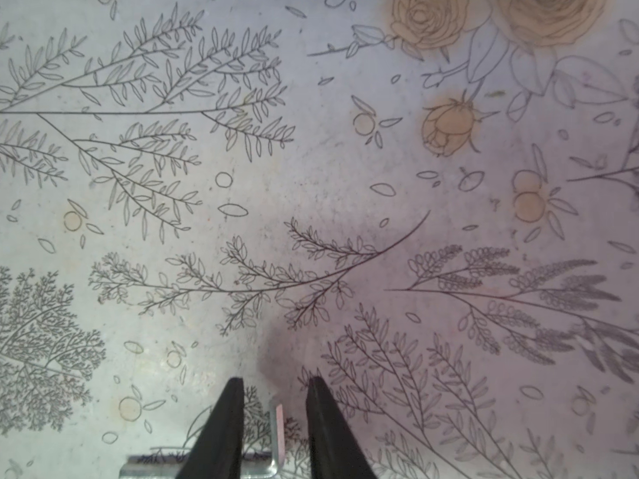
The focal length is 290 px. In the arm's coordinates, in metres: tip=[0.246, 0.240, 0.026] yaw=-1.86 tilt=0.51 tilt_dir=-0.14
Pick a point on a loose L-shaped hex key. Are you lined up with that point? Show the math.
Loose L-shaped hex key: at (278, 426)
Where the gripper would land: (277, 373)
Offset right in the image: about 0.000 m
Offset up in the image: about -0.019 m
Image right, in the arm's axes = (cos(yaw), sin(yaw)) = (cos(-1.86), sin(-1.86)) = (-0.285, -0.958)
Image up, in the arm's axes = (-sin(yaw), cos(yaw)) = (0.958, -0.285)
Move = offset right * image right + offset up * image up = 0.000 * (-0.285, -0.958) + (-0.019) * (0.958, -0.285) = (-0.018, 0.005) m
New position = tip + move = (0.246, 0.240) + (-0.018, 0.005) = (0.228, 0.245) m
Length of the move = sqrt((-0.018)^2 + 0.005^2) = 0.019 m
Lined up (within 0.02 m)? 0.019 < 0.02, so yes
